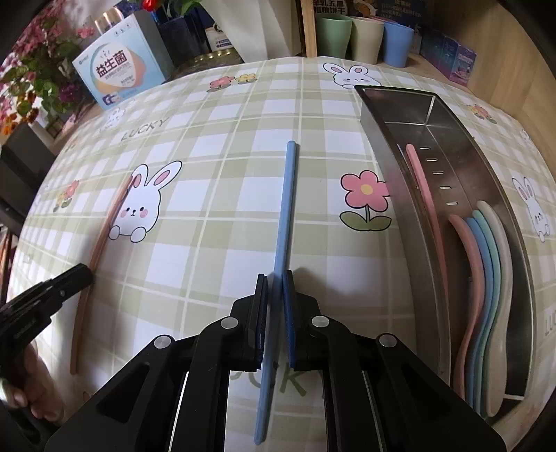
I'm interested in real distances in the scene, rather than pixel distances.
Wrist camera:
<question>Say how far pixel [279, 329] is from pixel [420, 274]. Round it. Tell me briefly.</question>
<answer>The distance is about 9 centimetres.</answer>
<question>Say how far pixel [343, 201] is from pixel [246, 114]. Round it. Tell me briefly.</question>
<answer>The distance is about 15 centimetres.</answer>
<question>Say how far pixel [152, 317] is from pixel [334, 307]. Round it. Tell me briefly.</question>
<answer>The distance is about 13 centimetres.</answer>
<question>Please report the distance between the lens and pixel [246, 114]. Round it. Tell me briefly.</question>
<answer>The camera is 21 centimetres from pixel [246, 114].</answer>
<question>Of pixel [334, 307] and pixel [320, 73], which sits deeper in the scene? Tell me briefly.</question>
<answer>It would be pixel [320, 73].</answer>
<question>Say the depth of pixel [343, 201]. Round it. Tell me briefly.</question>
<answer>I'd estimate 15 centimetres.</answer>
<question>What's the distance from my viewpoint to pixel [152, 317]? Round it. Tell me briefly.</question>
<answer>I'd say 13 centimetres.</answer>
